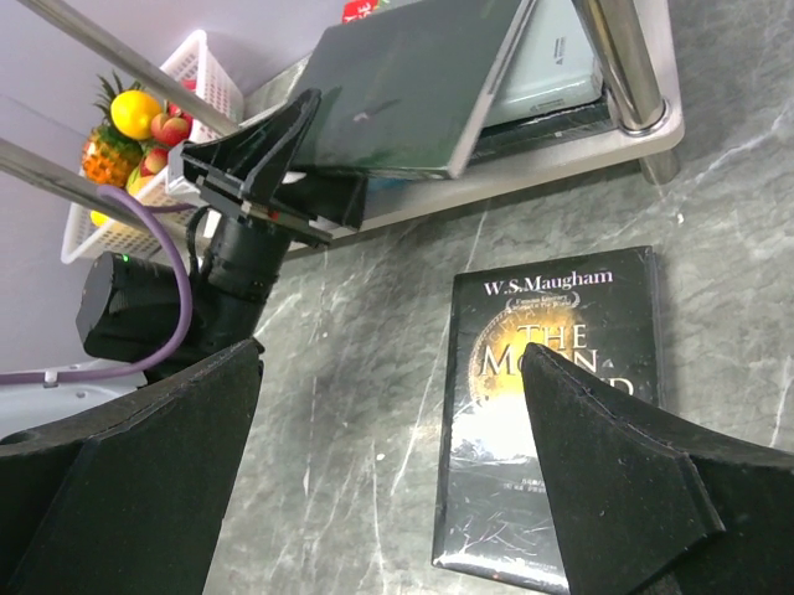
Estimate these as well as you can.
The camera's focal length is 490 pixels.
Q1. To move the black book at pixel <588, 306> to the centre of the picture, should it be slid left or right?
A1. left

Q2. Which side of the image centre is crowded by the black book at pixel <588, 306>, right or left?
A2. right

